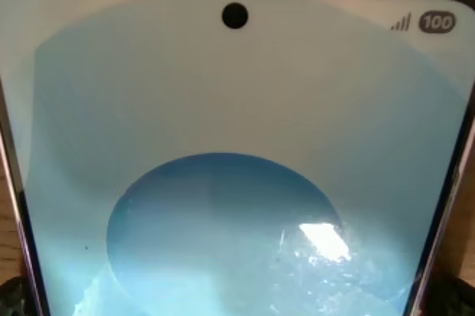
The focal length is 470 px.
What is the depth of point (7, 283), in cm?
8.8
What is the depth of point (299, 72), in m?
0.067
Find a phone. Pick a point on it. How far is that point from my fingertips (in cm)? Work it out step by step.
Where the fingertips would meet: at (222, 309), depth ≈ 9.5 cm
Phone: at (238, 106), depth ≈ 6.9 cm
Ahead = object depth − fingertip depth = 6.9 − 9.5 = -2.6 cm
Right of the fingertips ≈ 0.3 cm
Down from the fingertips ≈ -3.9 cm
Total distance = √(ahead² + right² + down²) = √((-2.6)² + 0.3² + (-3.9)²) = 4.7 cm
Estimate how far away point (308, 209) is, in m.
0.078
